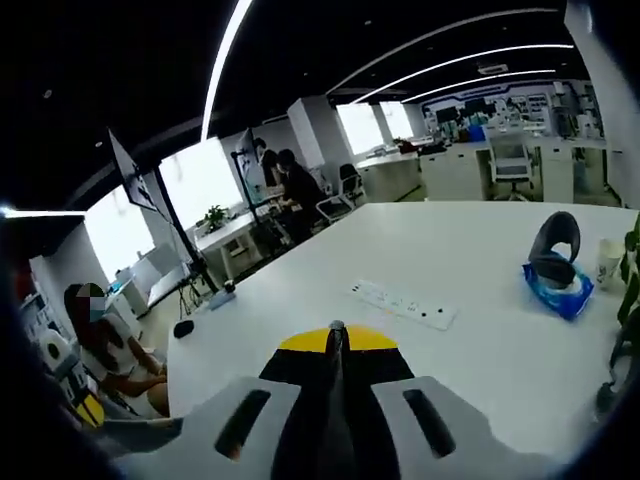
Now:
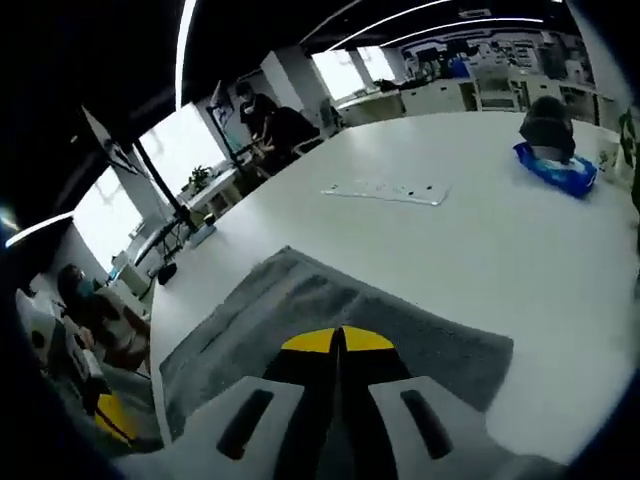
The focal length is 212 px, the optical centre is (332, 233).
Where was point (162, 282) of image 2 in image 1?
[178, 335]
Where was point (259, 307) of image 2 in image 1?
hidden
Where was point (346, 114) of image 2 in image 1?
[365, 174]
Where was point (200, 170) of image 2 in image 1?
[217, 210]
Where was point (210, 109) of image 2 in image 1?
[235, 154]
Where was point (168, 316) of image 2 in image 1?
[185, 373]
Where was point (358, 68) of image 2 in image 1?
[379, 123]
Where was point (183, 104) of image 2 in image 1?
[209, 137]
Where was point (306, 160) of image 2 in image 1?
[326, 238]
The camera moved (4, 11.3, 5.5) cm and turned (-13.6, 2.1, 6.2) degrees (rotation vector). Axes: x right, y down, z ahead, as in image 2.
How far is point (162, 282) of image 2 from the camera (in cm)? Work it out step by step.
Same point in image 1: (178, 335)
Lens distortion: too large to triangulate
Depth by eye ≈ 52.6 cm
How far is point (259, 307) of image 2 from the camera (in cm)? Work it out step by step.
Same point in image 1: hidden, so can't triangulate
Depth by eye ≈ 27.1 cm
